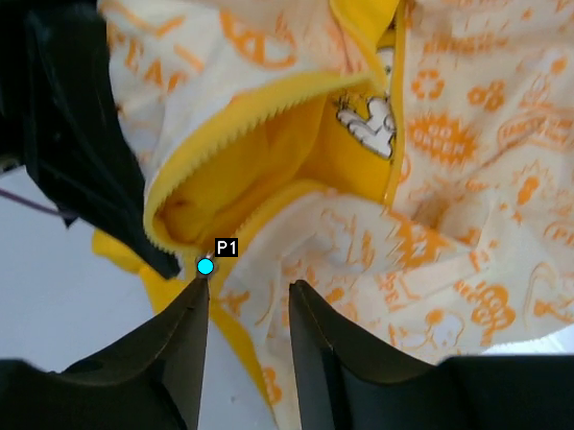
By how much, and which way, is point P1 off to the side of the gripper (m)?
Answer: 0.020 m left
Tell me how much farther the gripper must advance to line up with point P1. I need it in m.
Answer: 0.028 m
